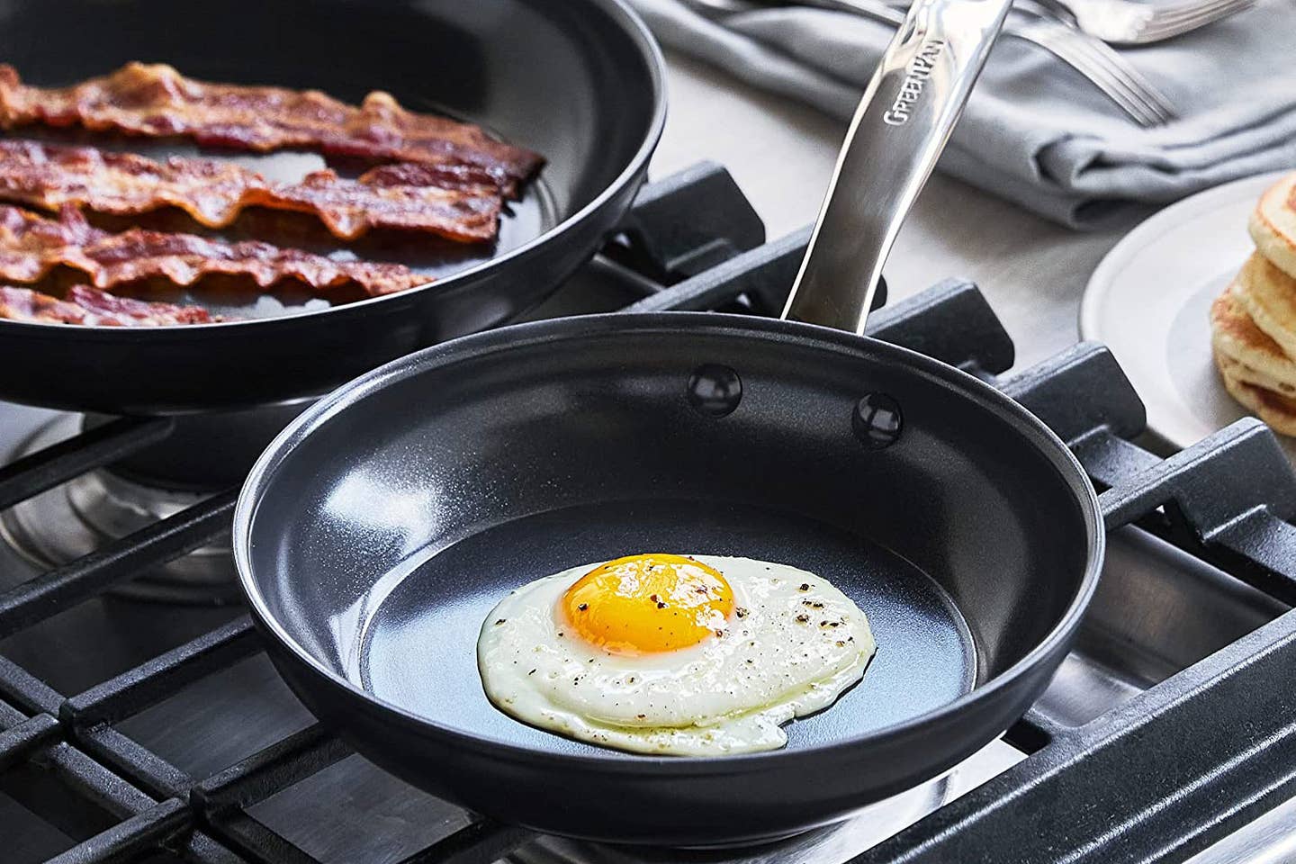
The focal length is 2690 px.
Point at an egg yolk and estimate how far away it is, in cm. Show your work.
Position in the image: (648, 604)
Edge pixels: (564, 609), (733, 598)
Apparent size = √((733 - 564)² + (609 - 598)²) = 169 px
True size ≈ 4.1 cm
Distance = focal length · true size / apparent size = 2690 · 4.1 / 169 = 65.3 cm
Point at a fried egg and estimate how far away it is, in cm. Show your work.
Position in the image: (671, 652)
Edge pixels: (477, 660), (874, 648)
Apparent size = √((874 - 477)² + (660 - 648)²) = 397 px
True size ≈ 9.5 cm
Distance = focal length · true size / apparent size = 2690 · 9.5 / 397 = 64.4 cm
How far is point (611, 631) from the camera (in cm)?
64.1
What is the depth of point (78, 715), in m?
0.645
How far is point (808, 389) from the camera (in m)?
0.705
